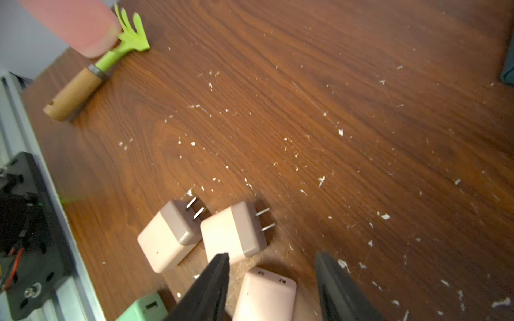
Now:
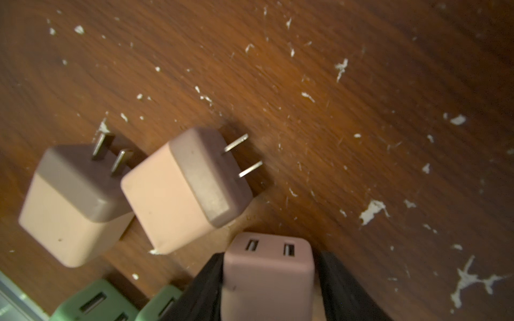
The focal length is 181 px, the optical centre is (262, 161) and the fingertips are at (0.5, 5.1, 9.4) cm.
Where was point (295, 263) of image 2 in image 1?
[286, 287]
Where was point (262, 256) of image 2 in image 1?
[266, 278]
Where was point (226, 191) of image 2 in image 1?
[255, 237]
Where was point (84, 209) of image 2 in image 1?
[177, 236]
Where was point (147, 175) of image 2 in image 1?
[215, 222]
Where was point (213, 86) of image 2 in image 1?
[254, 180]
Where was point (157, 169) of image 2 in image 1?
[221, 219]
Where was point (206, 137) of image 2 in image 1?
[249, 206]
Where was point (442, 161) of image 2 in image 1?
[379, 240]
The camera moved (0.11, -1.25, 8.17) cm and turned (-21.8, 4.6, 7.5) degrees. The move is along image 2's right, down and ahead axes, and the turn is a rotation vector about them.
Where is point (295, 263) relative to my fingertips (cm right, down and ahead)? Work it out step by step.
Match in image 1: (286, 287)
Lens distortion: small, but non-square pixels can throw off triangulation
Depth ≈ 7.7 cm
Right of the camera ≈ 1.4 cm
Down from the camera ≈ 4.1 cm
From the fingertips = (right, down, depth) - fingertips = (1.4, 4.1, 7.7) - (0.5, 5.1, 9.4) = (0.9, -1.0, -1.7) cm
Would the fingertips close on that exact spot? maybe
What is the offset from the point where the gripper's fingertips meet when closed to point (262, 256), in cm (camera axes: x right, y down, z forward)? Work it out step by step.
Match in image 1: (266, 278)
Lens distortion: small
Without the rotation = (266, 278) rotated by (21.8, -4.6, -7.5) degrees = (261, 196)
Parallax in y = 196 - 256 = -60 px
Pixels from centre = 196 - 161 = 35 px
Depth = (focal length · move down - pixels from centre · move ahead) / parallax = (181 · (-1.25) - 35 · 8.17) / (-60) = (-226.25 - 285.95) / (-60) = -512.2 / (-60) = 8.5 cm
Right of the camera ≈ 0.0 cm
Down from the camera ≈ 4.2 cm
From the fingertips = (right, down, depth) - fingertips = (0.0, 4.2, 8.5) - (0.5, 5.1, 9.4) = (-0.5, -0.9, -0.9) cm
Would the fingertips close on that exact spot? maybe
